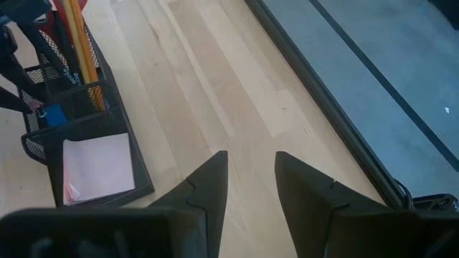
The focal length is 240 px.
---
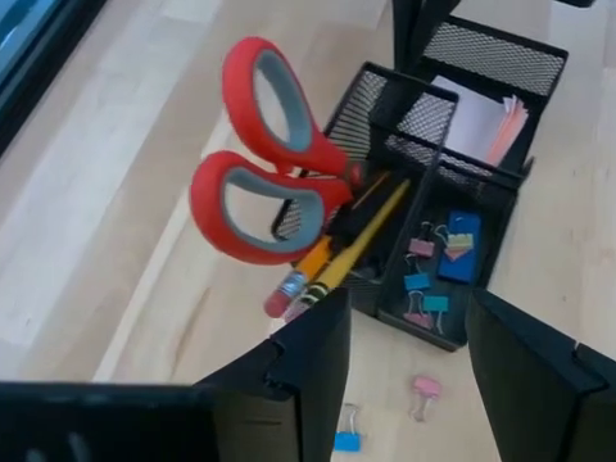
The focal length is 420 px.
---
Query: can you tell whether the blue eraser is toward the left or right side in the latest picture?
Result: right
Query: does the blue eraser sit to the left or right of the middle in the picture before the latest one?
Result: left
